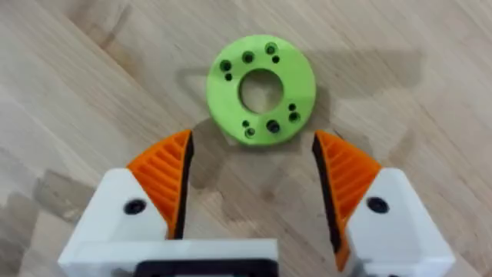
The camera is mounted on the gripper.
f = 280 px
Operator: From this photo, how wide is the lime-green disc (inches)?
Robot: Looks like 3.4 inches.
Operator: Checking: how far is the tiny dark screw at x=134, y=208 from my camera right now (inches)?
Robot: Maybe 6.0 inches.
Operator: Please report the distance between the lens and the lime-green disc. Answer in inches.
Robot: About 8.7 inches.
